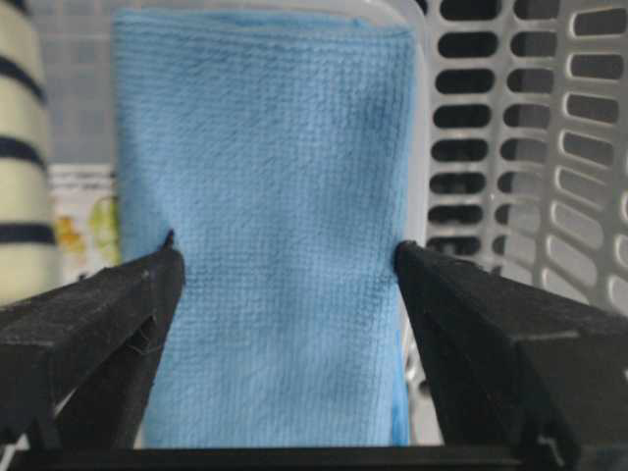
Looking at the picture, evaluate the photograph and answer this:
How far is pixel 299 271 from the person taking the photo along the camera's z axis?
0.15 meters

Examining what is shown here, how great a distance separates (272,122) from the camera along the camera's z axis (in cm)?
14.3

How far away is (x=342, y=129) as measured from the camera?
0.534 ft

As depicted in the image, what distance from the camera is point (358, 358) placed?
159mm

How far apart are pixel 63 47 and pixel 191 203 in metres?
0.06

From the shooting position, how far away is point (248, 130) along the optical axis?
144 millimetres

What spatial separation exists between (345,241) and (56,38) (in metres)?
0.10

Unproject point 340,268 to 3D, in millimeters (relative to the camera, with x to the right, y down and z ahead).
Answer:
(10, 9, 159)

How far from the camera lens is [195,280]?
0.555 feet

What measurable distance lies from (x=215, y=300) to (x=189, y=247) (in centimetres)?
1.6

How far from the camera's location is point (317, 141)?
162 mm

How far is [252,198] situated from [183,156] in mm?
19

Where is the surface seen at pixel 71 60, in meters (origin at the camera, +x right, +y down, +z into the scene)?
(-0.064, -0.047, 0.171)

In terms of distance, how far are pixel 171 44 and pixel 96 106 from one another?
0.05 m

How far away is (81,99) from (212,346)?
0.255 feet

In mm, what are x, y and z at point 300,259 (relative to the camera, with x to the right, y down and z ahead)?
(-1, 7, 153)

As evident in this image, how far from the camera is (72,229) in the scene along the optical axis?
180mm

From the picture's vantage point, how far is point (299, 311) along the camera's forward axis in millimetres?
157
